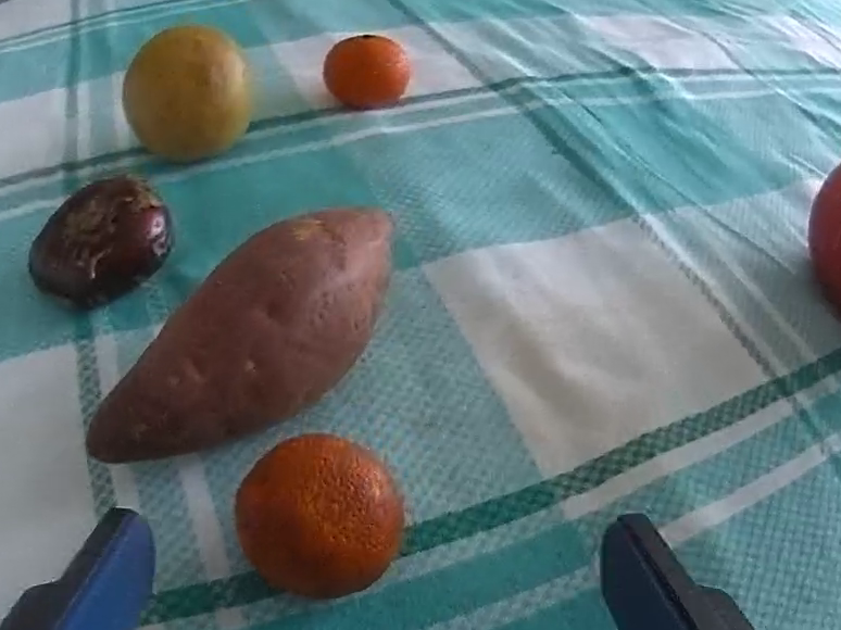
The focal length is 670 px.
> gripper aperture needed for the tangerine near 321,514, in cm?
3.2 centimeters
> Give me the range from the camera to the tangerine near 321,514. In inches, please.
4.6 inches
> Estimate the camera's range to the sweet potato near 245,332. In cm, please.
13.5 centimeters
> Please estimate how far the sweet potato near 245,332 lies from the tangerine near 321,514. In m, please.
0.041 meters
